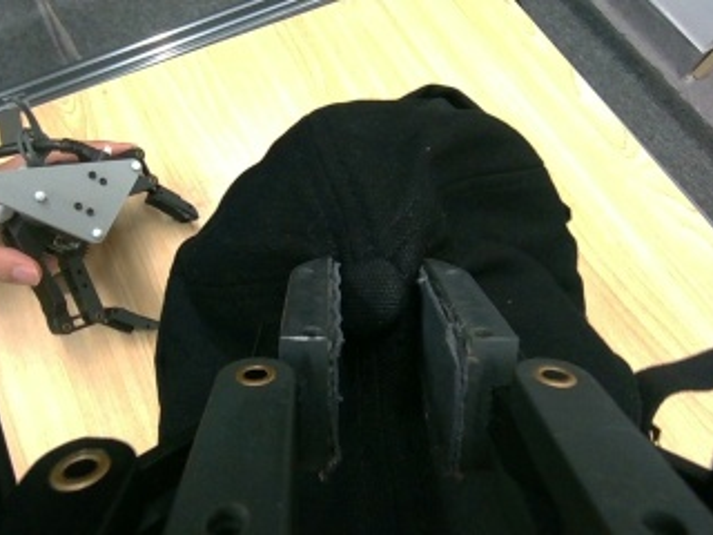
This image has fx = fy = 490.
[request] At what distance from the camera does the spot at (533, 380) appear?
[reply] 72 millimetres
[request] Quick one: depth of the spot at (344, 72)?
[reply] 482 millimetres
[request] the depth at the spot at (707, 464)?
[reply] 371 millimetres
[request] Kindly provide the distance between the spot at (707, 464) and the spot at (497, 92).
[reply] 363 millimetres
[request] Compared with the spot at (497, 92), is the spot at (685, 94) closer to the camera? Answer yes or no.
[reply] No
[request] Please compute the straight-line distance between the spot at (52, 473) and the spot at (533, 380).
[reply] 65 millimetres
